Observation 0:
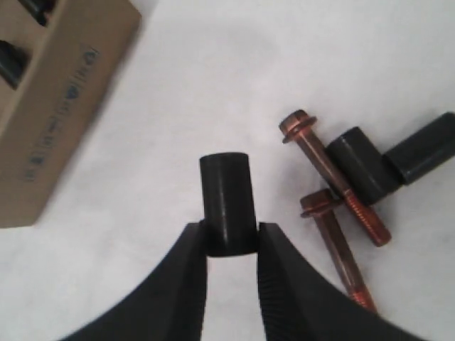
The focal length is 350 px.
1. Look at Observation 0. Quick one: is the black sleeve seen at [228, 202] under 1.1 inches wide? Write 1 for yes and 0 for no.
1
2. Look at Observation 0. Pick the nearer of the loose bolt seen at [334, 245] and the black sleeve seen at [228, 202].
Closer: the black sleeve
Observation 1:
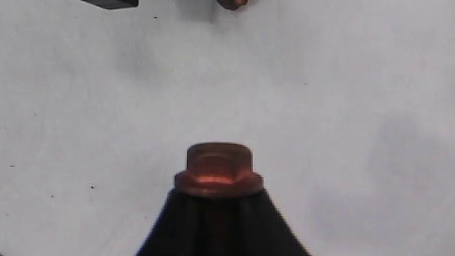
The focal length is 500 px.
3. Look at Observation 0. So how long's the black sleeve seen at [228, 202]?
1.3 inches.
